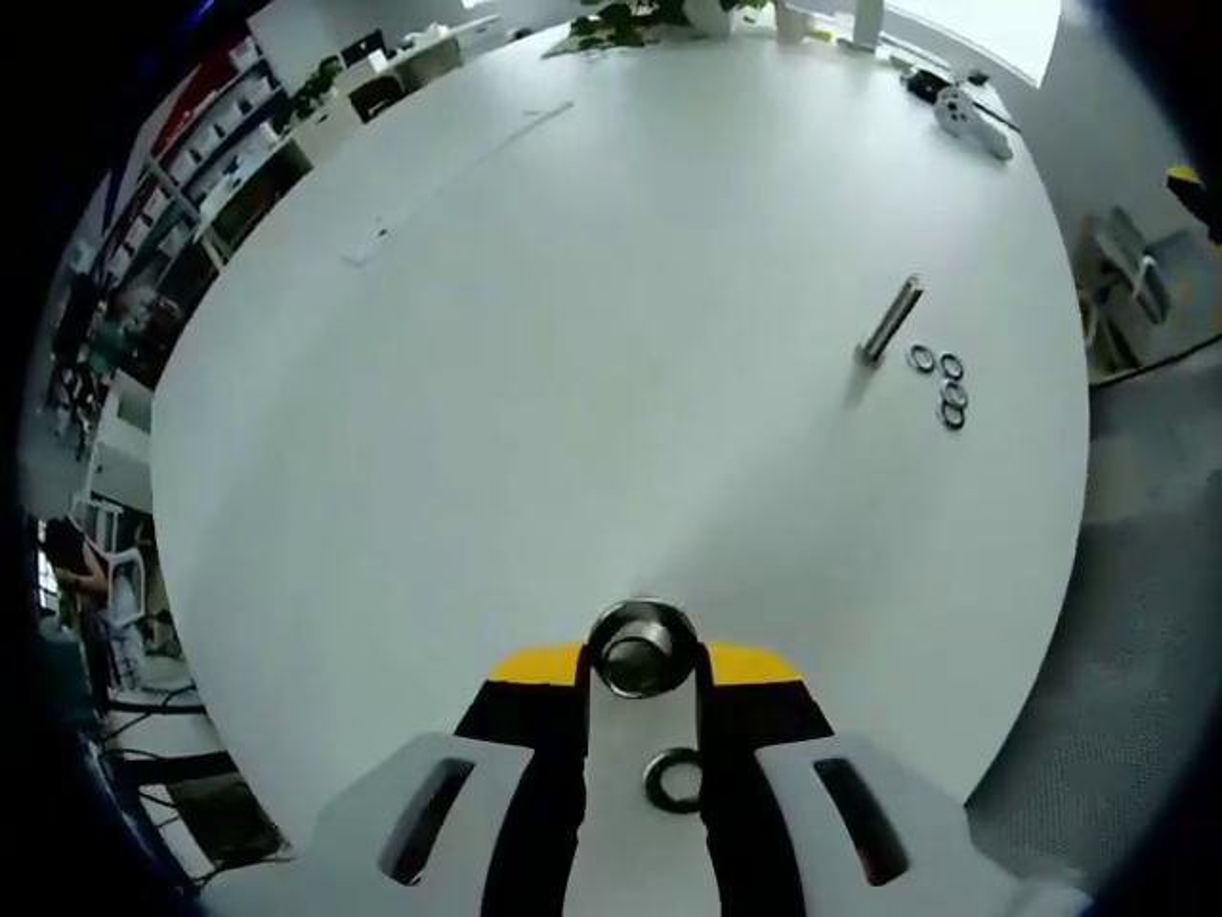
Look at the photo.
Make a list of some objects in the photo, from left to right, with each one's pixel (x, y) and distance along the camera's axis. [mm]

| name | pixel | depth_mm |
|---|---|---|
| metal ring | [653, 774] | 137 |
| metal bolt | [911, 291] | 126 |
| metal ring | [919, 356] | 180 |
| metal ring | [953, 392] | 171 |
| metal ring | [953, 417] | 167 |

